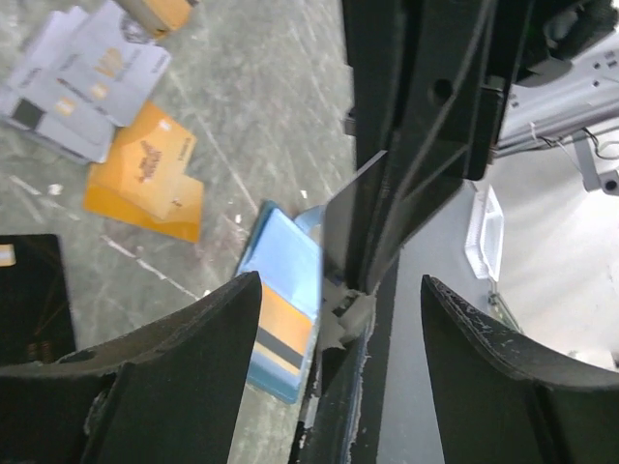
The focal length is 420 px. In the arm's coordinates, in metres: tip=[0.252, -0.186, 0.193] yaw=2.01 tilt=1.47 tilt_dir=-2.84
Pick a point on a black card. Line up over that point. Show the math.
Black card: at (9, 304)
Where the gripper would land: (95, 351)
Error right in the picture ≈ -0.051 m
Error up in the picture ≈ 0.011 m
Picture right, in the arm's axes = (cos(yaw), sin(yaw)) = (cos(2.01), sin(2.01)) = (-0.425, 0.905)
Picture up, in the arm's axes = (-sin(yaw), cos(yaw)) = (-0.905, -0.425)
Move = error right · picture right + error up · picture up = -0.051 · (-0.425, 0.905) + 0.011 · (-0.905, -0.425) = (0.012, -0.051) m
New position = tip + move = (0.252, -0.186) + (0.012, -0.051) = (0.264, -0.237) m
Length of the move = √(0.012² + (-0.051)²) = 0.052 m
Lined up before moving (within 0.02 m)? 0.052 ≥ 0.02, so no
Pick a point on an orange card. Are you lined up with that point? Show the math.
Orange card: at (105, 203)
Where the gripper would land: (95, 351)
Error right in the picture ≈ -0.022 m, after correcting for the viewing angle (in raw pixels, the point is right of the landing spot)
Error up in the picture ≈ 0.091 m
Picture right, in the arm's axes = (cos(yaw), sin(yaw)) = (cos(2.01), sin(2.01)) = (-0.425, 0.905)
Picture up, in the arm's axes = (-sin(yaw), cos(yaw)) = (-0.905, -0.425)
Move = error right · picture right + error up · picture up = -0.022 · (-0.425, 0.905) + 0.091 · (-0.905, -0.425) = (-0.073, -0.059) m
New position = tip + move = (0.252, -0.186) + (-0.073, -0.059) = (0.179, -0.245) m
Length of the move = √((-0.073)² + (-0.059)²) = 0.094 m
Lined up (within 0.02 m)? 0.094 ≥ 0.02, so no
